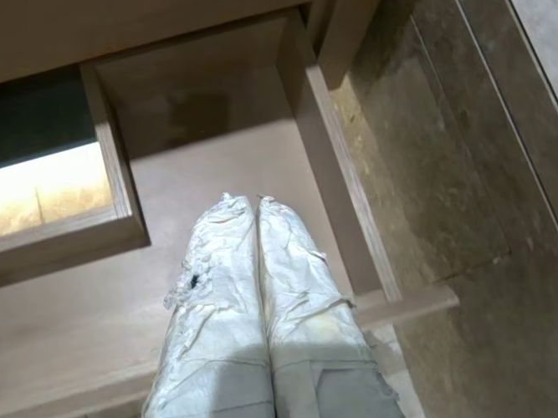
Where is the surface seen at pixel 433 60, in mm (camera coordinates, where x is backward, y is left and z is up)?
(-616, -159, 157)

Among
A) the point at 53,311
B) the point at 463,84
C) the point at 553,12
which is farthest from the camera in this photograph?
the point at 53,311

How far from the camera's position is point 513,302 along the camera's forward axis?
0.59 m

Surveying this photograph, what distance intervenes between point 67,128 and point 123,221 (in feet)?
0.81

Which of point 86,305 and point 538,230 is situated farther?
point 86,305

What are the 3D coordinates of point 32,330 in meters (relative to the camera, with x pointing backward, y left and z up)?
(-0.661, 0.326, -0.159)

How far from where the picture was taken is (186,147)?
746mm

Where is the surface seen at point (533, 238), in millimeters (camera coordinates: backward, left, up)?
(-533, -229, -29)

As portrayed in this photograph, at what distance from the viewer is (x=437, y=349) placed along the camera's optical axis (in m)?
0.81

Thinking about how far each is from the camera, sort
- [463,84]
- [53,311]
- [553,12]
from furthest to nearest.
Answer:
[53,311]
[463,84]
[553,12]

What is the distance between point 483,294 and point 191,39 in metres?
0.45

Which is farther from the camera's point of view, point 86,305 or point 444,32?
point 86,305

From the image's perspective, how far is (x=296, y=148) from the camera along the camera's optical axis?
0.76m

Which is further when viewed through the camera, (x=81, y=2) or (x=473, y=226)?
(x=473, y=226)

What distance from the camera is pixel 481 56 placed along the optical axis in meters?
0.53

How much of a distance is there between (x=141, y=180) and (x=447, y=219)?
39.5 cm

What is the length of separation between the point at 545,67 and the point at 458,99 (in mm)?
127

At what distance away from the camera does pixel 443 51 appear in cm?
59.3

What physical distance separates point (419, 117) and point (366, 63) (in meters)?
0.15

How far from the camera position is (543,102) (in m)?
0.48

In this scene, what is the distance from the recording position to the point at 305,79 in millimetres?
679

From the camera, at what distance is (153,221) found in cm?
71.7

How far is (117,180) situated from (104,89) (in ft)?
0.47
